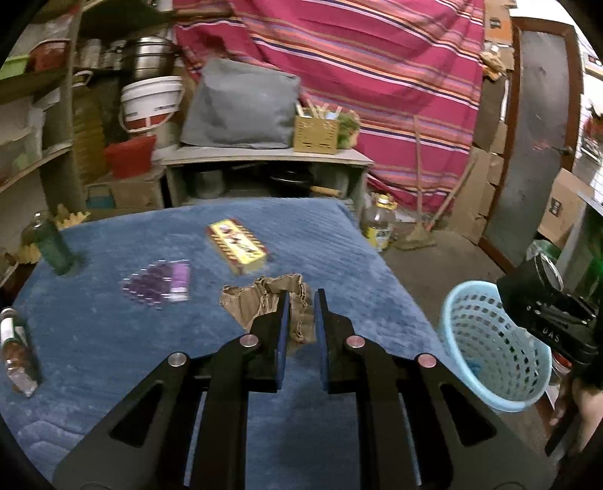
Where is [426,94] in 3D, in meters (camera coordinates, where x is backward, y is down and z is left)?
(-1.039, -0.867, -0.748)

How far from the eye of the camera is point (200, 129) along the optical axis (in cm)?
82.9

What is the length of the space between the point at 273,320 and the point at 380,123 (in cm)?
133.0

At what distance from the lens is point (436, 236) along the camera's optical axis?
4.820 ft

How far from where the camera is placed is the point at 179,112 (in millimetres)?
829

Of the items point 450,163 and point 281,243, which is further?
point 450,163

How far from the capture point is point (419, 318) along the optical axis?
0.262 metres

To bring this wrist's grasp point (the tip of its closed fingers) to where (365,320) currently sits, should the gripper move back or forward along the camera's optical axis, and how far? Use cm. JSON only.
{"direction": "forward", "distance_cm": 13.2}

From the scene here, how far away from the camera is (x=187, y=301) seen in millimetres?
270

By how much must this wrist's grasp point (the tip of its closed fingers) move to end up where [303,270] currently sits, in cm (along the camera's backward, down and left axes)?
(-20.3, 0.9, -0.3)

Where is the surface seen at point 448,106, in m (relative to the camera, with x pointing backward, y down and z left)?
(-1.073, -0.843, -0.931)

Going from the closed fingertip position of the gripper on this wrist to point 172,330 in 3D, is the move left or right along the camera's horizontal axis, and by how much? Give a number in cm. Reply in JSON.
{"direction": "left", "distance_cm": 15.1}

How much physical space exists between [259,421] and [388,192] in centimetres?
138.1

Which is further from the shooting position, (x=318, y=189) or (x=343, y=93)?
(x=343, y=93)

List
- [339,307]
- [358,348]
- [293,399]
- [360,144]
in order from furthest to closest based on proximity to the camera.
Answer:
[360,144] > [339,307] > [293,399] > [358,348]

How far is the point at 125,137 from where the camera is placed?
734mm

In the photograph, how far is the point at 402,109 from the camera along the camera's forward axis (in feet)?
3.592

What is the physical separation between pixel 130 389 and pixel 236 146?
2.762ft

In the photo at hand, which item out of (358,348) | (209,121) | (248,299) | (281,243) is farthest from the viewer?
(209,121)

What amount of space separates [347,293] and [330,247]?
0.330 ft

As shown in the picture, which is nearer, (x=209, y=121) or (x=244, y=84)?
(x=244, y=84)

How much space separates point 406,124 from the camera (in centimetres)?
115.9

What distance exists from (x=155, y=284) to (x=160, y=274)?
18 mm

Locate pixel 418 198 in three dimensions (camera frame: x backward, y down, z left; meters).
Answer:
(-1.306, -0.263, -0.726)

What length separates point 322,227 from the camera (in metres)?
0.431

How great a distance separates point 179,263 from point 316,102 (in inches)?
40.32

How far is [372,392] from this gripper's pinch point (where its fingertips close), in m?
0.083
